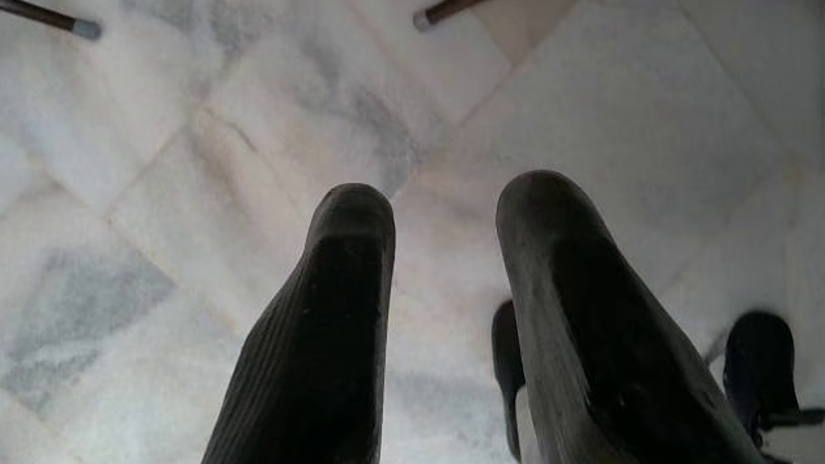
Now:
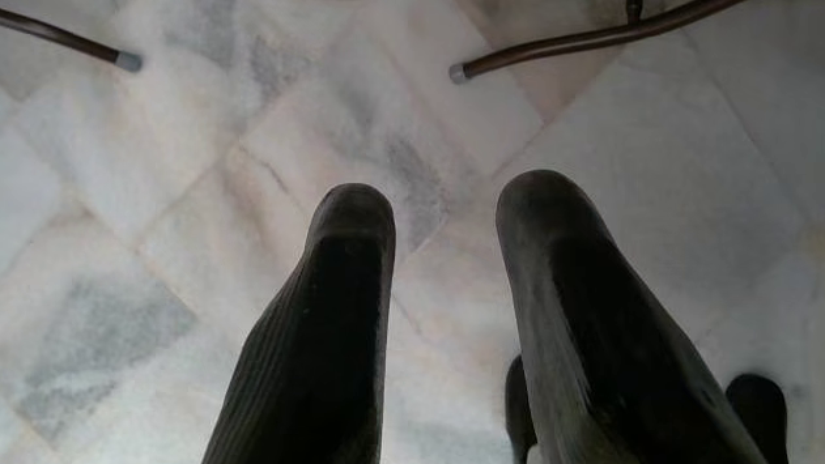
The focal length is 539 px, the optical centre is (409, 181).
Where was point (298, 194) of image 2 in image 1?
[267, 152]
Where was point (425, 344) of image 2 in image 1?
[403, 295]
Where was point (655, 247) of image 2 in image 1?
[630, 185]
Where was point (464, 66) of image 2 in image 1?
[428, 11]
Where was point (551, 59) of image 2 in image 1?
[516, 0]
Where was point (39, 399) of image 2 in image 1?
[23, 372]
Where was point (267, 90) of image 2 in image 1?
[229, 50]
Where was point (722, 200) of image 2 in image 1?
[696, 134]
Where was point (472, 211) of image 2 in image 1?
[443, 159]
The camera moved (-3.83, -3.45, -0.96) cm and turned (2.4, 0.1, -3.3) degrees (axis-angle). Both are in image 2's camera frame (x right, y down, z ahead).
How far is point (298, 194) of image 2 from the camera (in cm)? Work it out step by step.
Same point in image 1: (267, 152)
Lens distortion: small
With the camera's turn undone = (267, 152) rotated by (-2.4, -0.1, 3.3) degrees = (267, 166)
Shift in x = 267 - 298 = -31 px
Pixels from centre = 267 - 409 = -142 px
Depth = (focal length * move right - pixels from centre * move ahead) / shift = (539 * (-3.83) - (-142) * (-0.96)) / (-31) = (-2064.37 - 136.32) / (-31) = -2200.69 / (-31) = 71.0 cm
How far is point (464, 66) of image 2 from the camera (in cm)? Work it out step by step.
Same point in image 1: (428, 11)
Lens distortion: small
With the camera's turn undone = (428, 11) rotated by (-2.4, -0.1, 3.3) degrees = (436, 37)
Shift in y = 37 - 66 = -29 px
Pixels from centre = 37 - 181 = -144 px
Depth = (focal length * move down - pixels from centre * move ahead) / shift = (539 * (-3.45) - (-144) * (-0.96)) / (-29) = (-1859.55 - 138.24) / (-29) = -1997.79 / (-29) = 68.9 cm
